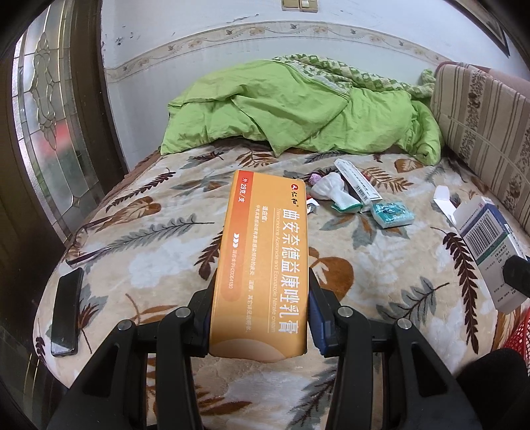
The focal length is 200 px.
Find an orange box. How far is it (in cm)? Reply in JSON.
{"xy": [262, 282], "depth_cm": 9.1}
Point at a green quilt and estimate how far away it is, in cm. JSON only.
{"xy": [315, 103], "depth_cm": 57.1}
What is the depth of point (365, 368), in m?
0.045
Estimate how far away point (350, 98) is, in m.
0.597
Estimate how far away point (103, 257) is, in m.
0.279
